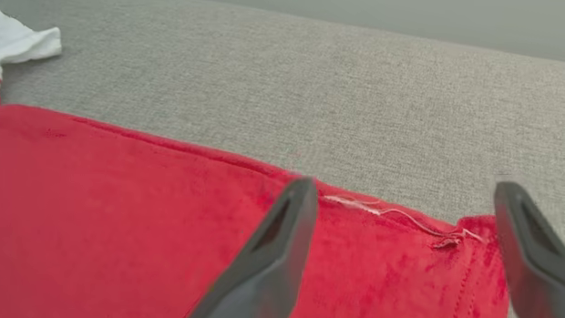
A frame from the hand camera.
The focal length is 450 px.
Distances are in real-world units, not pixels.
Input: How distant is the point at (170, 13) from the point at (101, 302)? Reply in plain English.
Output: The 3D distance between the point at (101, 302) and the point at (170, 13) comes to 9.7 inches.
Input: How distant is the point at (368, 126) from the point at (168, 68)? Reply in plain English.
Output: The 3D distance between the point at (168, 68) and the point at (368, 126) comes to 5.3 inches.
Input: How distant is the point at (416, 2) from the point at (238, 63)? Reply in plain English.
Output: The 3D distance between the point at (238, 63) and the point at (416, 2) comes to 12.5 inches.
Input: At what distance from the camera does the point at (168, 68) appear? Reply in plain English.
Output: In camera coordinates, the point at (168, 68) has a depth of 11.9 inches.
Input: In this photo, does the point at (368, 126) lie less than 20 inches from the point the shot was taken from?
Output: yes
